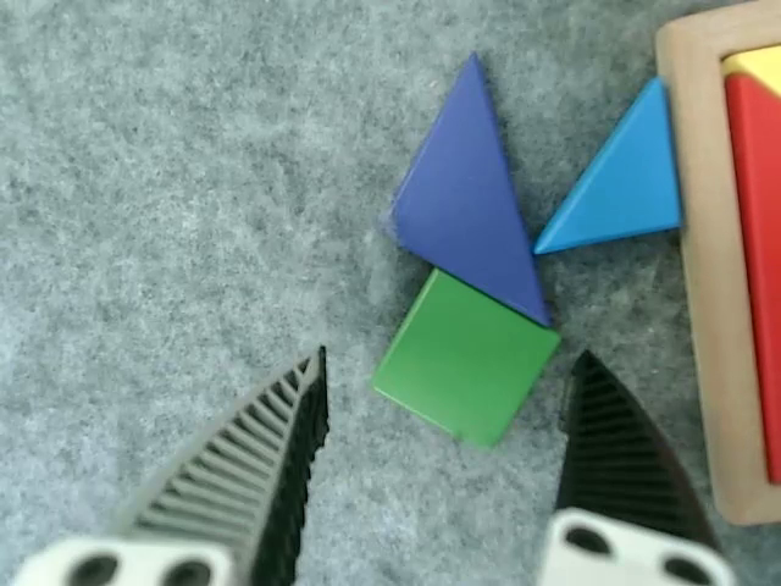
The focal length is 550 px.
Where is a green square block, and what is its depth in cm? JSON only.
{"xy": [465, 359], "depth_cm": 13.4}
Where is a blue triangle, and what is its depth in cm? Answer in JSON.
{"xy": [625, 195], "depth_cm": 12.8}
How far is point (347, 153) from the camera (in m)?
0.141
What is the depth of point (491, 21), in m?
0.133
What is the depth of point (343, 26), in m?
0.137
